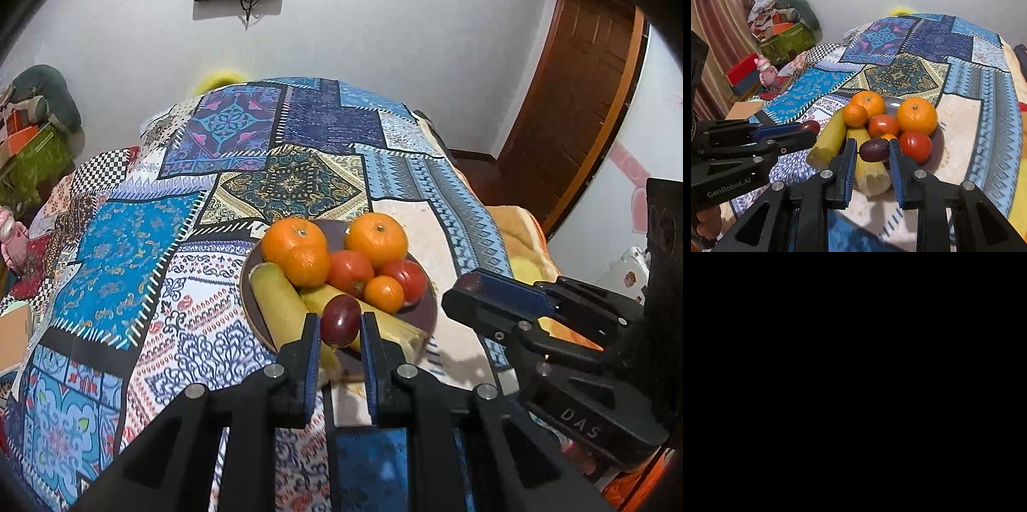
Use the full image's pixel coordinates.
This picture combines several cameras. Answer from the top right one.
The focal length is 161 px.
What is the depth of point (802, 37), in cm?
141.9
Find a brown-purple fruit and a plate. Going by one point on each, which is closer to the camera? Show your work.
Brown-purple fruit: at (875, 150), depth ~ 11.4 cm
Plate: at (939, 140), depth ~ 23.1 cm
Comparison: 11.4 < 23.1
Answer: brown-purple fruit
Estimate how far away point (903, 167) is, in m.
0.086
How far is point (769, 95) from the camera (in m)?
0.799
